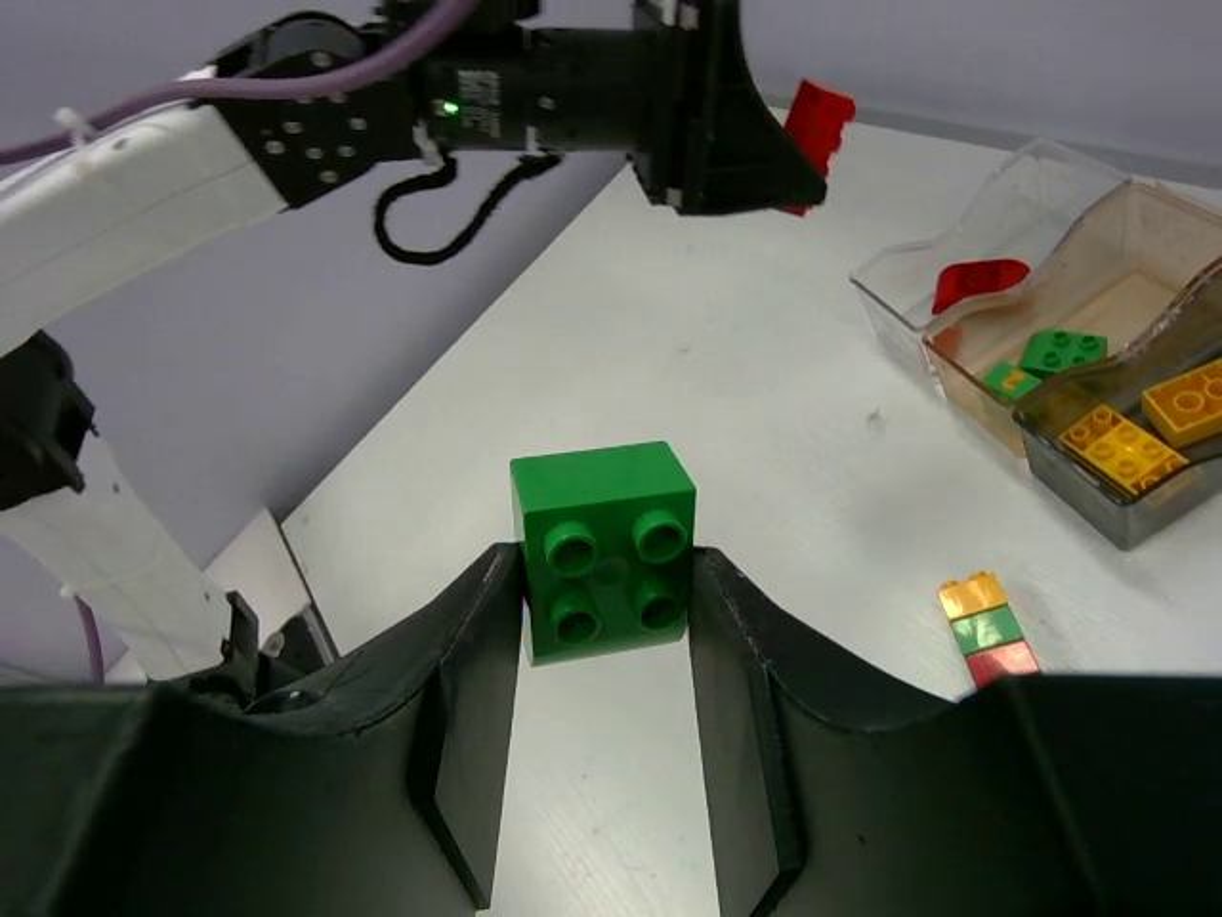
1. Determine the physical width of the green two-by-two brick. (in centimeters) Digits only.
3.0
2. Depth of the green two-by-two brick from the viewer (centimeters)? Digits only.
13.5
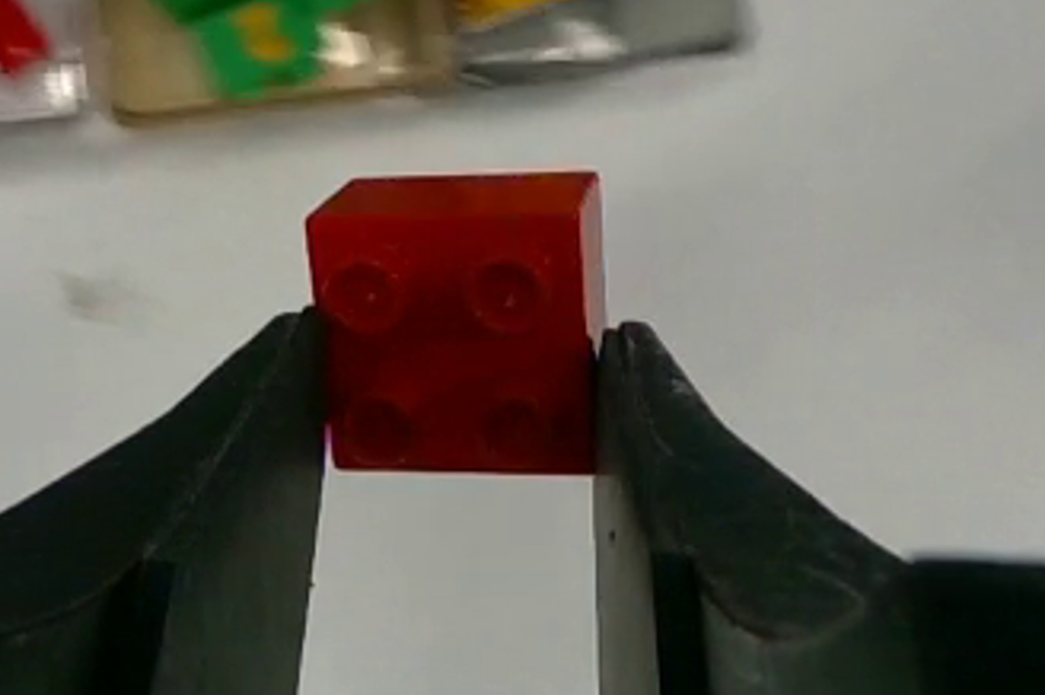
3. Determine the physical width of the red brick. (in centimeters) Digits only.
2.9
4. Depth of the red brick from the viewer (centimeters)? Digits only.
13.5
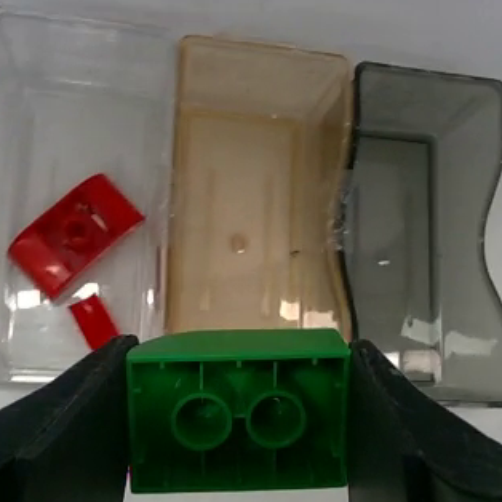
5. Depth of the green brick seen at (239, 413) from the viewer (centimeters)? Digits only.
12.1
